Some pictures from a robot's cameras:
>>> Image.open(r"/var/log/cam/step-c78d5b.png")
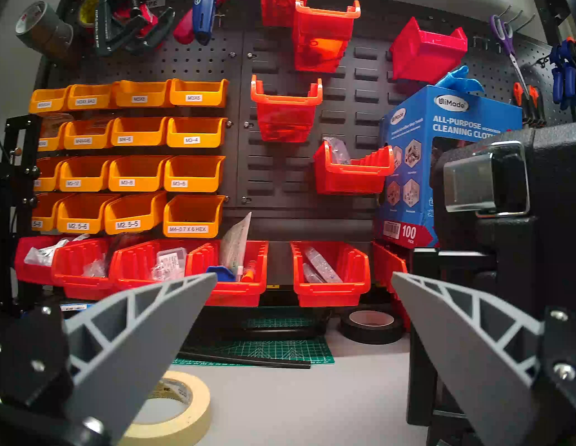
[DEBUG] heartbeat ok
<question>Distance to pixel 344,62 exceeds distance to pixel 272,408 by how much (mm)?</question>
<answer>251mm</answer>
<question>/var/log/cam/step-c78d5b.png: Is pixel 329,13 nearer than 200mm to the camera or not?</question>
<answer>no</answer>
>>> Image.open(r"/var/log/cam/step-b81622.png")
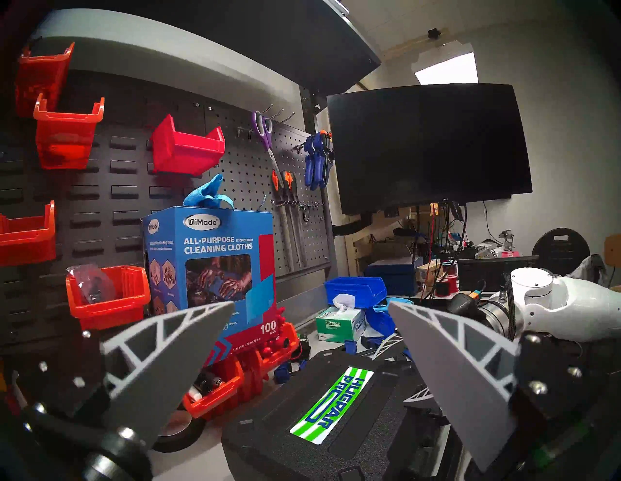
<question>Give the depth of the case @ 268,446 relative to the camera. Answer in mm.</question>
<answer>223mm</answer>
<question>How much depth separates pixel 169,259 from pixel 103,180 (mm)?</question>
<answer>64mm</answer>
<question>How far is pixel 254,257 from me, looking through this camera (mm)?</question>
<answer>405mm</answer>
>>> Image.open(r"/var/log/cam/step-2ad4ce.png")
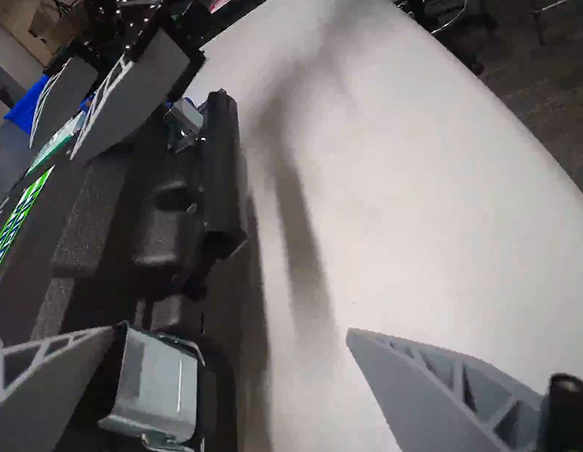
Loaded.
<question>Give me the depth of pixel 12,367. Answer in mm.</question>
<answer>68mm</answer>
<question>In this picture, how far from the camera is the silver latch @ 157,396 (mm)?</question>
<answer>109mm</answer>
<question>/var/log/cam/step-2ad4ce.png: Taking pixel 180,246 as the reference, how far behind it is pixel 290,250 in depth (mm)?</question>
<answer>79mm</answer>
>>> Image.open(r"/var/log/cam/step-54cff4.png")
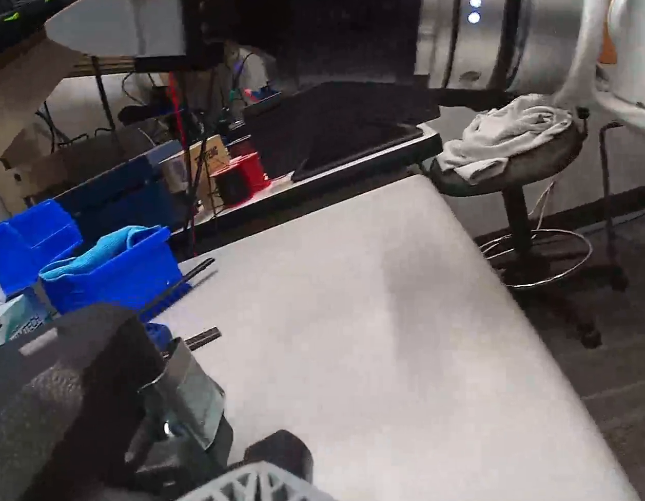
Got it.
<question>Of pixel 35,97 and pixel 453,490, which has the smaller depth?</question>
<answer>pixel 453,490</answer>
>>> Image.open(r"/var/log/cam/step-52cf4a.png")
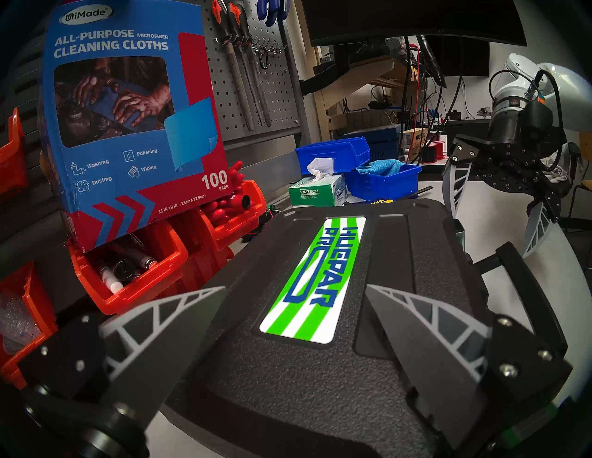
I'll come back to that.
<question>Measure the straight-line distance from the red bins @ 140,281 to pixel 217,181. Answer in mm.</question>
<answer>141mm</answer>
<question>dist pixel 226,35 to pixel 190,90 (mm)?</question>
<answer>338mm</answer>
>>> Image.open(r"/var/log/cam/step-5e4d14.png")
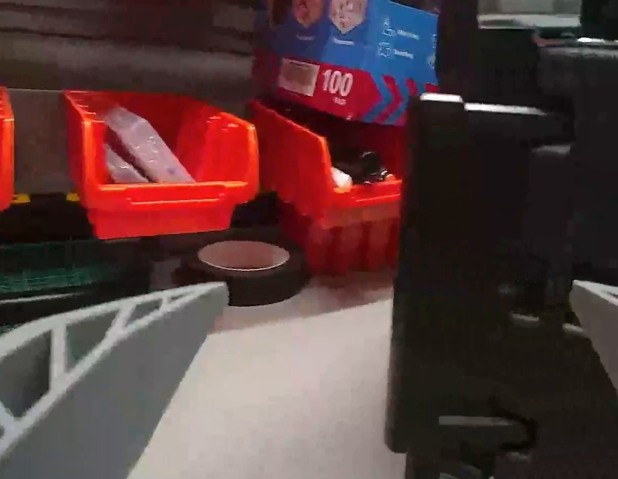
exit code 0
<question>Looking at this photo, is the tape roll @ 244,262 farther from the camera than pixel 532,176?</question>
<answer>yes</answer>
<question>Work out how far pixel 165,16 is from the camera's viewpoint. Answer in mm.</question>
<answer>461mm</answer>
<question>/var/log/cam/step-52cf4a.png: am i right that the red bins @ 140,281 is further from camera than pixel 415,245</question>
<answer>yes</answer>
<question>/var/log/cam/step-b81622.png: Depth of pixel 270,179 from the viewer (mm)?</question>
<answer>713mm</answer>
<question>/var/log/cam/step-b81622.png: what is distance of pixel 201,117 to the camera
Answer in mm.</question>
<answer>549mm</answer>
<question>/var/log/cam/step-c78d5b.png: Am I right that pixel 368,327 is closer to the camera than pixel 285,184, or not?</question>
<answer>yes</answer>
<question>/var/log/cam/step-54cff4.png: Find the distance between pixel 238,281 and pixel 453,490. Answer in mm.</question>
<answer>372mm</answer>
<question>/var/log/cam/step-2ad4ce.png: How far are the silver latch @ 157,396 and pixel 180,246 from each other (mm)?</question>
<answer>62mm</answer>
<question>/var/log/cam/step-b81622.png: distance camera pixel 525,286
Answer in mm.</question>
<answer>327mm</answer>
